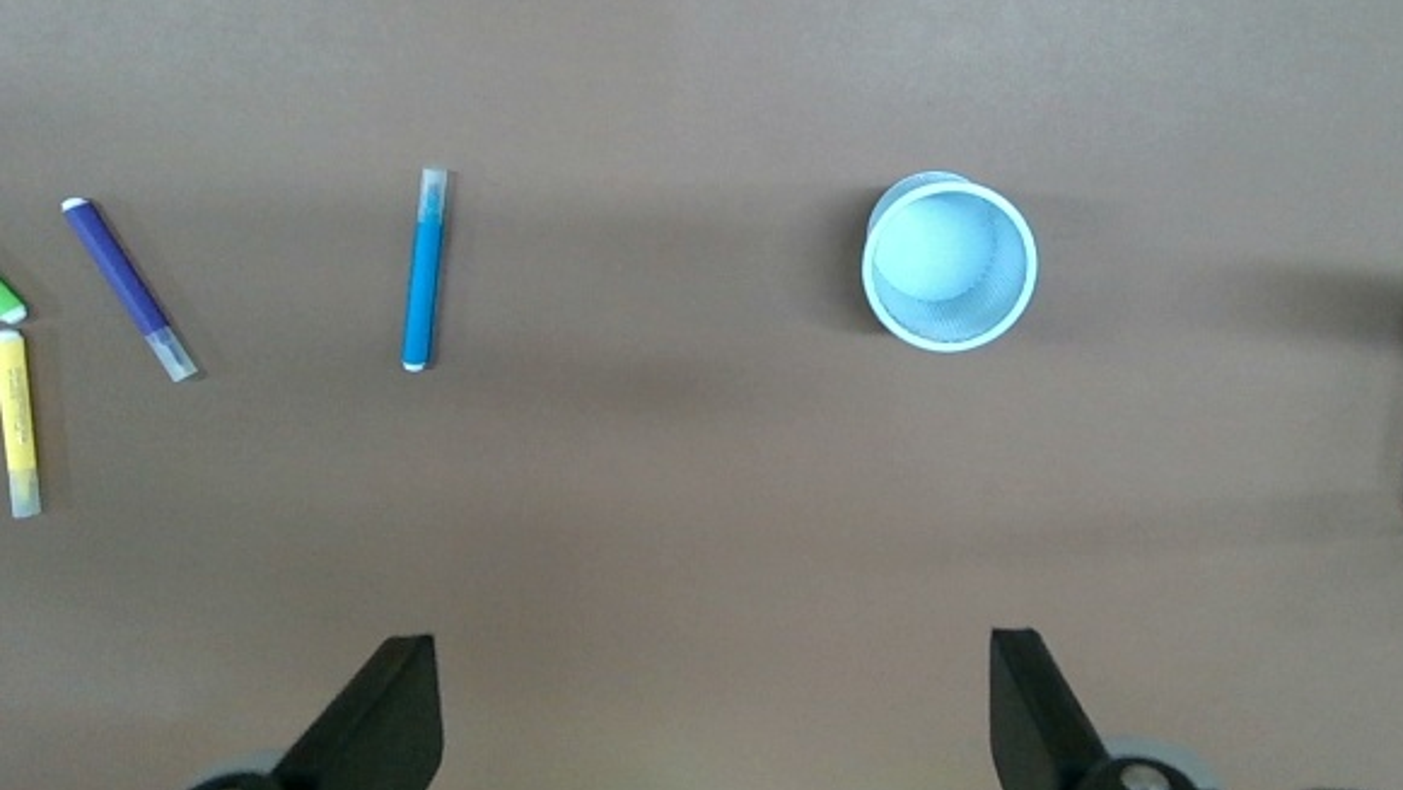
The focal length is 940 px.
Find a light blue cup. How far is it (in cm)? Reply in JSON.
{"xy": [947, 250], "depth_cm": 56.7}
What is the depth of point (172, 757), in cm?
69.0
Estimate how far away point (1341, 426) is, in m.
0.59
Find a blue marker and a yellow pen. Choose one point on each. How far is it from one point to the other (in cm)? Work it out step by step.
Blue marker: pixel (114, 266), depth ≈ 59.8 cm
Yellow pen: pixel (13, 351), depth ≈ 61.7 cm
Difference in the image plane ≈ 9.8 cm
Depth difference = 61.7 - 59.8 = 1.9 cm
Total distance = √(difference in the image plane² + depth difference²) = √(9.8² + 1.9²) = 10.0 cm
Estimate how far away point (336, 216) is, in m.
0.59
